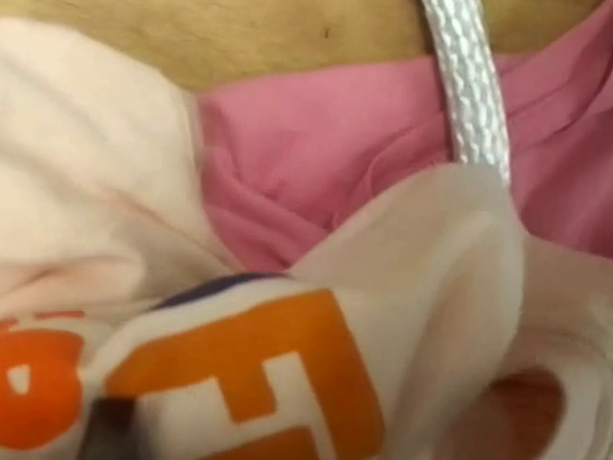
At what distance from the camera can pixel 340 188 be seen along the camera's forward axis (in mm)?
242

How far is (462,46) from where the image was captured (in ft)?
0.77

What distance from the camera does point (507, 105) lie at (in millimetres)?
244

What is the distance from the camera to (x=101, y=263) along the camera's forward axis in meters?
0.19

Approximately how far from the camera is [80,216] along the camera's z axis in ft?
0.63

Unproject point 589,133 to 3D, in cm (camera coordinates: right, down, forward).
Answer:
(7.2, -2.4, 24.8)

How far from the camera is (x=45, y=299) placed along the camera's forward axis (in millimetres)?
185

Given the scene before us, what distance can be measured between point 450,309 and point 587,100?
0.324ft

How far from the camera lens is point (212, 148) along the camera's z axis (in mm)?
236

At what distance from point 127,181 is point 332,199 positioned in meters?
0.06

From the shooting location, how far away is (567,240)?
0.25 meters

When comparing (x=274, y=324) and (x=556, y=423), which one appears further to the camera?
(x=556, y=423)

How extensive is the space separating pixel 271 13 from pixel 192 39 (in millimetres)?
21

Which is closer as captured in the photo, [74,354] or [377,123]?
[74,354]

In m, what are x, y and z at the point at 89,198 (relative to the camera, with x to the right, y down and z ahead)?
(-0.047, -0.007, 0.195)

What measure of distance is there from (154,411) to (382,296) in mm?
44

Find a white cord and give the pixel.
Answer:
(457, 15)

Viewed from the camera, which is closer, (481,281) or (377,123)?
(481,281)
